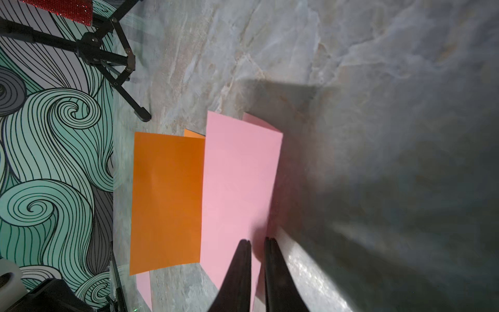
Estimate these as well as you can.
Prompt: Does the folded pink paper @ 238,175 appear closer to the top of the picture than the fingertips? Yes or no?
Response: yes

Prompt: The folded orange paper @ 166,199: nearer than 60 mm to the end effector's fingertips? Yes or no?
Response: no

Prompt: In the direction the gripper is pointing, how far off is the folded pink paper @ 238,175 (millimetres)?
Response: 37 mm

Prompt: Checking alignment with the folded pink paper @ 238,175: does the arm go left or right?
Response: left

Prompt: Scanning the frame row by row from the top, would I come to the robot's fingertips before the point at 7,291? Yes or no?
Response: yes

